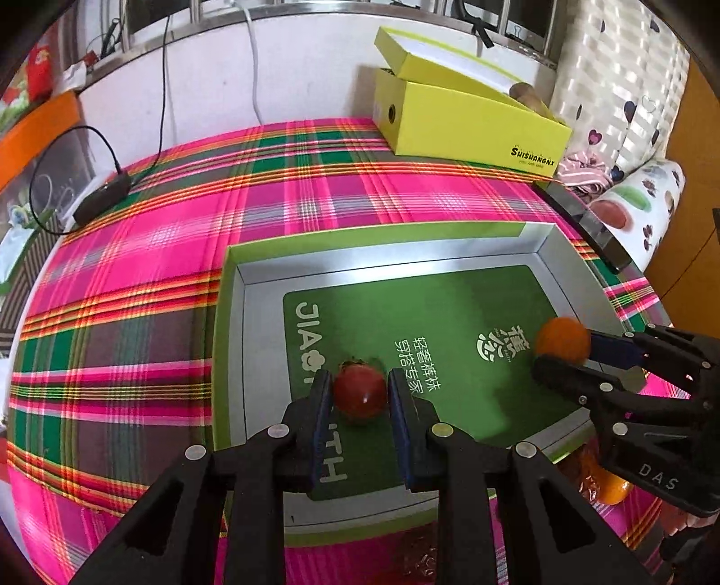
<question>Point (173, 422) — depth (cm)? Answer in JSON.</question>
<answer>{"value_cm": 11.7}</answer>
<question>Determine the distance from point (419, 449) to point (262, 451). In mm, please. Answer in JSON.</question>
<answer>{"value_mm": 46}</answer>
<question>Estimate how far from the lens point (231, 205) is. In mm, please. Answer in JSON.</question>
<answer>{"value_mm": 224}</answer>
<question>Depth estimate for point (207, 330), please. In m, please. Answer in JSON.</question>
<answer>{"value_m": 0.152}</answer>
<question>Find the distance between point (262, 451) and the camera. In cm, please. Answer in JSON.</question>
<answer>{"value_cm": 6.8}</answer>
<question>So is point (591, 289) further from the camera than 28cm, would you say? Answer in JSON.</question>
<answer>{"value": false}</answer>
